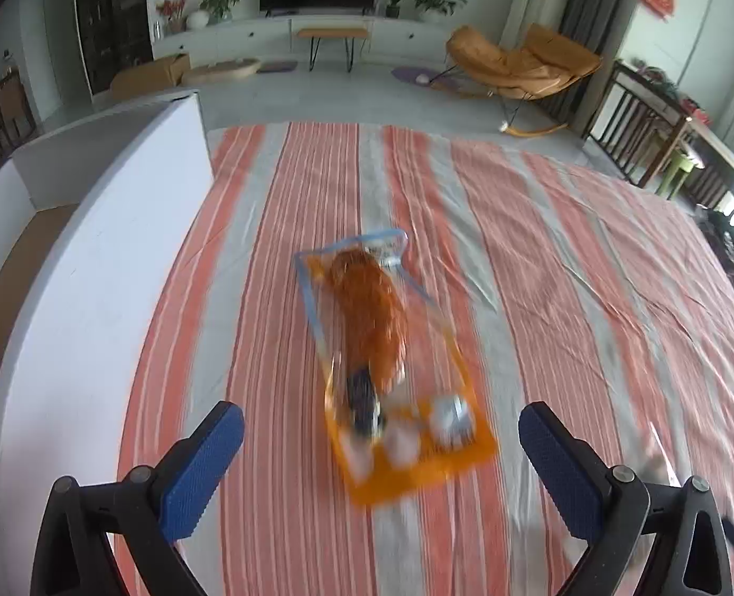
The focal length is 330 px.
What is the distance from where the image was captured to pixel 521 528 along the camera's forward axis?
13.9 centimetres

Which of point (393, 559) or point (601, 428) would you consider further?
point (601, 428)

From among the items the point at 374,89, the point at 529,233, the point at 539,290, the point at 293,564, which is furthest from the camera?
the point at 374,89

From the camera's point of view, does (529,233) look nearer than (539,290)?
No

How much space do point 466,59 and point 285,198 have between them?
1.623 meters

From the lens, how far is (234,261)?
0.227 m

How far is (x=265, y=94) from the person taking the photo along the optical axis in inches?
62.31

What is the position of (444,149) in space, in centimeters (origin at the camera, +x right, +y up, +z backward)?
(8.8, 17.1, -34.0)

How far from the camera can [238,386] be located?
0.579 ft

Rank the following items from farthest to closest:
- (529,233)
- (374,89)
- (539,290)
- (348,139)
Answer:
(374,89), (348,139), (529,233), (539,290)

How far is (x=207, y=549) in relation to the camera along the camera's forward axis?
0.395ft

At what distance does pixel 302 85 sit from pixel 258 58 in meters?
0.661

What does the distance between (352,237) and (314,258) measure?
42 mm

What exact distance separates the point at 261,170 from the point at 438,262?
0.631ft

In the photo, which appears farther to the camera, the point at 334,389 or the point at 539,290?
the point at 539,290

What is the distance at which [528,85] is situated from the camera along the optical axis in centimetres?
118.0

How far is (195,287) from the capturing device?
21.1 centimetres

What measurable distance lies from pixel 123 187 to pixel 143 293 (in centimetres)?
7.3

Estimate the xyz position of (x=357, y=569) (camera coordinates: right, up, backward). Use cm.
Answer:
(-0.7, -14.0, -12.5)

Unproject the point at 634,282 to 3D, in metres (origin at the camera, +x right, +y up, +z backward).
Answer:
(0.287, 0.020, -0.263)

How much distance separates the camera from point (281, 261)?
23.0cm

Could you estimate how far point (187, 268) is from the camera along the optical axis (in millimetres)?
220

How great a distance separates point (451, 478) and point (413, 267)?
0.483 ft
